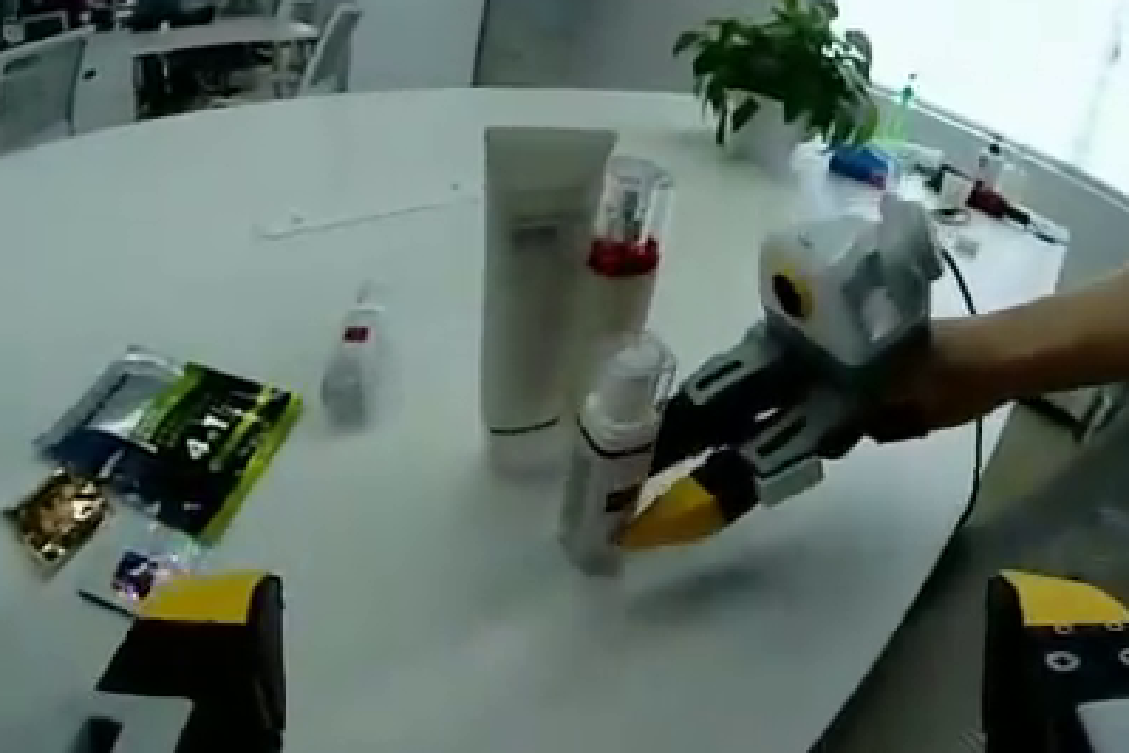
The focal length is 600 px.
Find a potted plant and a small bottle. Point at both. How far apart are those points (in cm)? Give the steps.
Potted plant: at (779, 80), depth ≈ 96.8 cm
Small bottle: at (621, 414), depth ≈ 23.9 cm
Difference across the image ≈ 51.2 cm
Depth difference = 96.8 - 23.9 = 72.9 cm
Straight-line distance = sqrt(difference across the image^2 + depth difference^2) = sqrt(51.2^2 + 72.9^2) = 89.1 cm
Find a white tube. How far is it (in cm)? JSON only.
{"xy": [547, 174], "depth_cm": 24.3}
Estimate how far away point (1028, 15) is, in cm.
173.8
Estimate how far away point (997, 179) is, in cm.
133.7
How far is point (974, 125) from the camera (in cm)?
202.3
